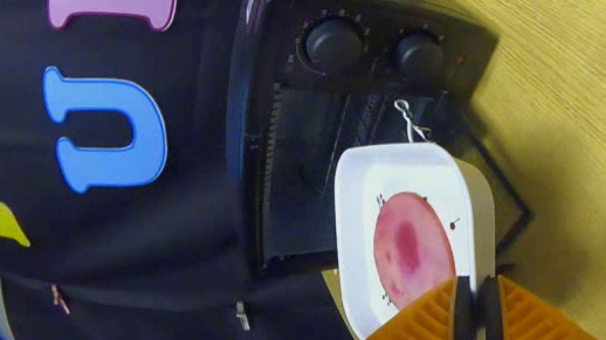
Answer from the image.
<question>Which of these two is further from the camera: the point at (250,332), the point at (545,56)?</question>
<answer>the point at (250,332)</answer>
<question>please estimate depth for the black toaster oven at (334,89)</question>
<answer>273 mm</answer>
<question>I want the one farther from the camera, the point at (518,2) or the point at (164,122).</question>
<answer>the point at (164,122)</answer>
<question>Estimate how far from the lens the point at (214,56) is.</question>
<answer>759 mm</answer>
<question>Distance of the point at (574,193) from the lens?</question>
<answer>218 mm</answer>
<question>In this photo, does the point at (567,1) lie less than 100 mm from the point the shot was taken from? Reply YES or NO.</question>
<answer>NO</answer>
